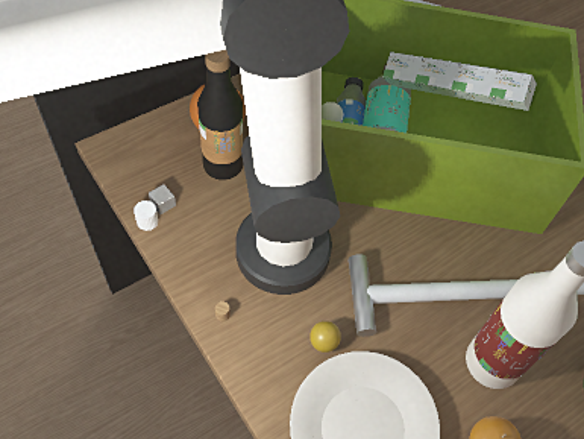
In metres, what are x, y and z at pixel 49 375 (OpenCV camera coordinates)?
(-0.571, 0.369, 1.671)

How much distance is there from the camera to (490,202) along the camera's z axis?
965mm

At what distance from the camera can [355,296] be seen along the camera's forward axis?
3.021ft

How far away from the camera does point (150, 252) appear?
0.963 metres

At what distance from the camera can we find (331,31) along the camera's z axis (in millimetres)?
544

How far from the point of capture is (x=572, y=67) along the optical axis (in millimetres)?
961

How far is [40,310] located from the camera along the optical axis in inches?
69.08

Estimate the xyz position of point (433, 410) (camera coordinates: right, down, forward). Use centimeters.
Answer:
(17.5, 23.6, 84.4)

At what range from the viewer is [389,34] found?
1.058 meters

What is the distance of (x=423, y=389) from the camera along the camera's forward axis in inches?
33.75
